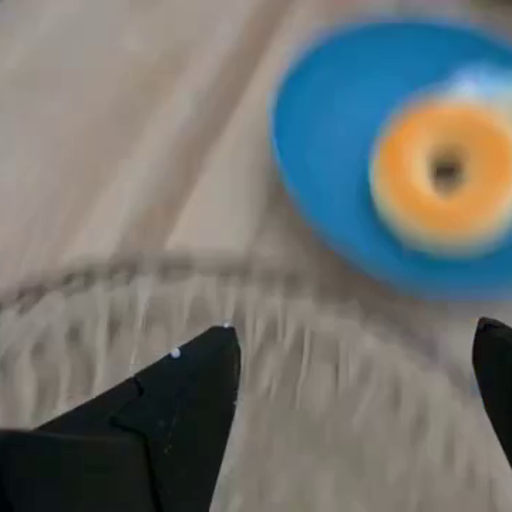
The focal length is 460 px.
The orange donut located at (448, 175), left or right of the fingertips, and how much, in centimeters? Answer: right by 5.7 cm
